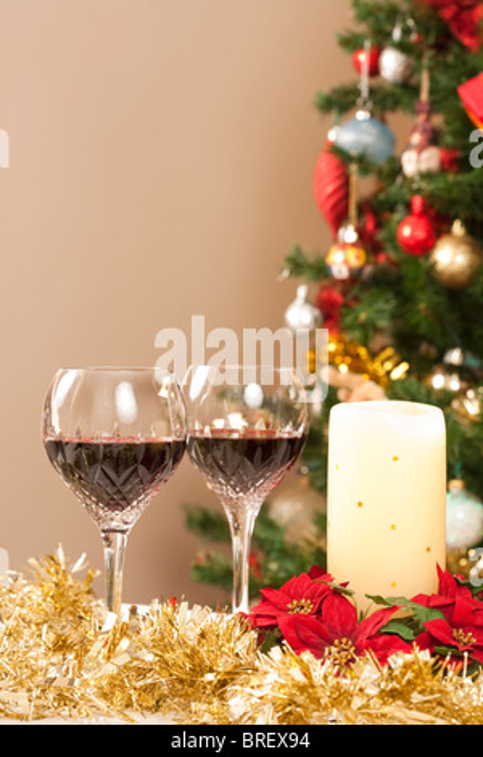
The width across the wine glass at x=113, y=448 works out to 98 millimetres.
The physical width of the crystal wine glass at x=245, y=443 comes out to 86 millimetres.
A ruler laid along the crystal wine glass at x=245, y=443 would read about 187 millimetres.
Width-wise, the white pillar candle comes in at 83 millimetres.
